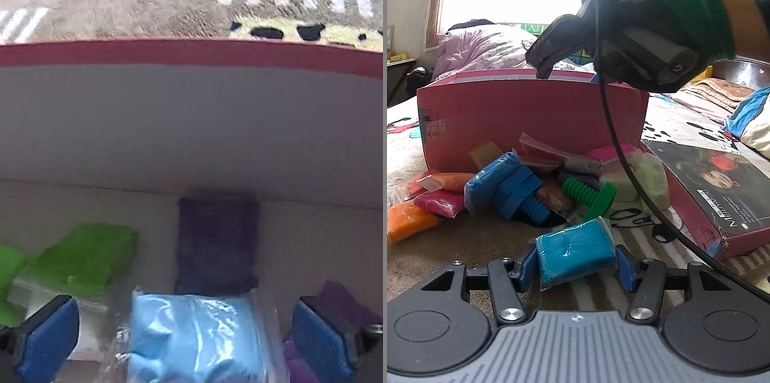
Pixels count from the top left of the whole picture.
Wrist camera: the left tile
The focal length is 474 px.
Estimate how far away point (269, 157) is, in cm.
21.7
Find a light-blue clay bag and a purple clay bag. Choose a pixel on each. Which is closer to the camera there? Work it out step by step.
Light-blue clay bag: at (197, 343), depth ≈ 16.0 cm
Purple clay bag: at (216, 244), depth ≈ 22.9 cm
Depths: 16.0 < 22.9
Answer: light-blue clay bag
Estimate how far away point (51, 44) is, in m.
0.187
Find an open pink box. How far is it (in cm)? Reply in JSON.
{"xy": [159, 54], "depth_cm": 18.0}
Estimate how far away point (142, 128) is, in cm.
21.7
